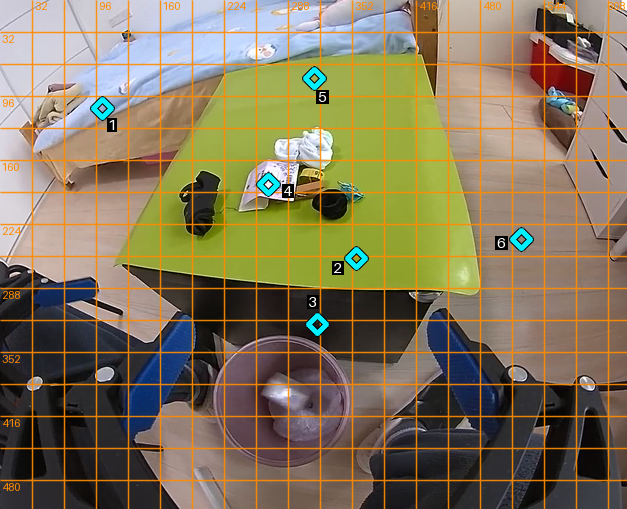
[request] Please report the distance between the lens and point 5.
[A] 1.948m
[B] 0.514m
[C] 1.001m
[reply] [B]
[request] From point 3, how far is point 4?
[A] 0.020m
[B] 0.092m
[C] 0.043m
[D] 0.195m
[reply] [D]
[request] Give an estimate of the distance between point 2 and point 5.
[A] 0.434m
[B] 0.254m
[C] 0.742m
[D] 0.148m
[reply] [A]
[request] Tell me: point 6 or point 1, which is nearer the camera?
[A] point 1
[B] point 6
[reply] [B]
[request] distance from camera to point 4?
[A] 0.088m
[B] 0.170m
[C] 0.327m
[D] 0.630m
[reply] [C]
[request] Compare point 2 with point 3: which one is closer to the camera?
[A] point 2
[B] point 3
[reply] [A]
